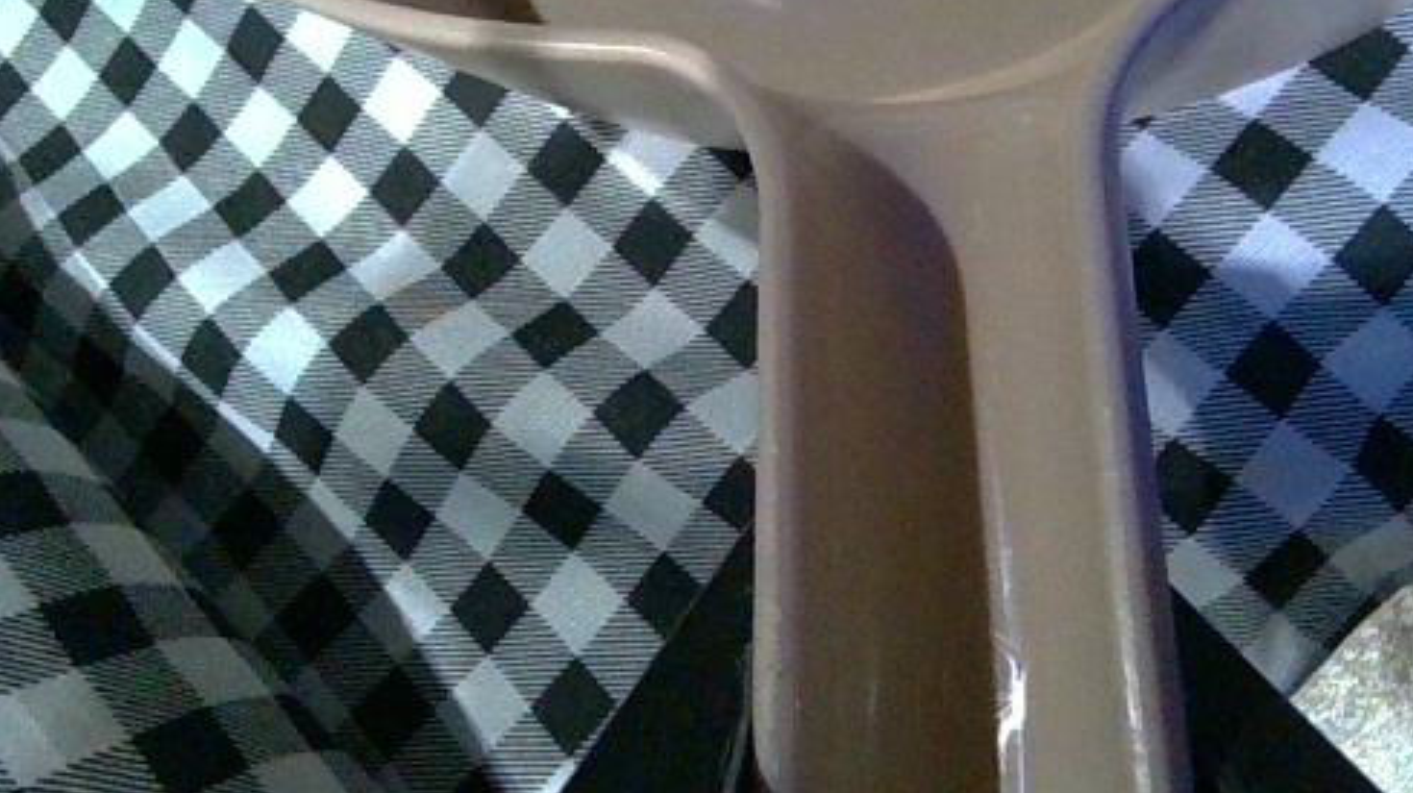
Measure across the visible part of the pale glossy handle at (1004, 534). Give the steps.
Real span ≈ 2.7 cm
Edges: (759, 534), (1157, 534)
Span in the image = 1157 - 759 = 398 px
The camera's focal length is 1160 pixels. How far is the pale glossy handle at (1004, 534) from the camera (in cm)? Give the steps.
Distance from the camera = focal length * real span / span in the image = 1160 * 2.7 / 398 = 7.9 cm
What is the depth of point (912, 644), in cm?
8.1
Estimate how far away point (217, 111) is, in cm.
20.0
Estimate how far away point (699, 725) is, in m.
0.07
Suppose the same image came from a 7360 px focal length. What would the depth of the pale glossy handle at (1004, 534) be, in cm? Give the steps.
Distance from the camera = focal length * real span / span in the image = 7360 * 2.7 / 398 = 49.9 cm
